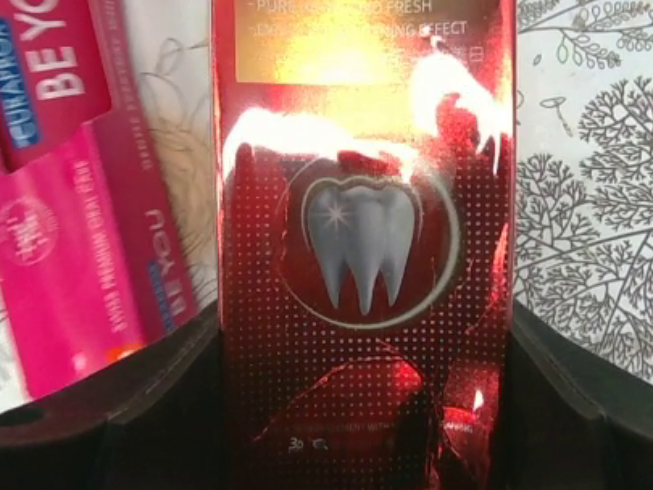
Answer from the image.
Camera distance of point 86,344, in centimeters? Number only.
15.3

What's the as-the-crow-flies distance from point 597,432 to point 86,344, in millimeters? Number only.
120

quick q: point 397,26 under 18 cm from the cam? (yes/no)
yes

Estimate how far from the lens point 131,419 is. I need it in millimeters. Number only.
76

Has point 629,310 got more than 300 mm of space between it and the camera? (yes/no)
no

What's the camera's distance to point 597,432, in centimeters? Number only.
7.0

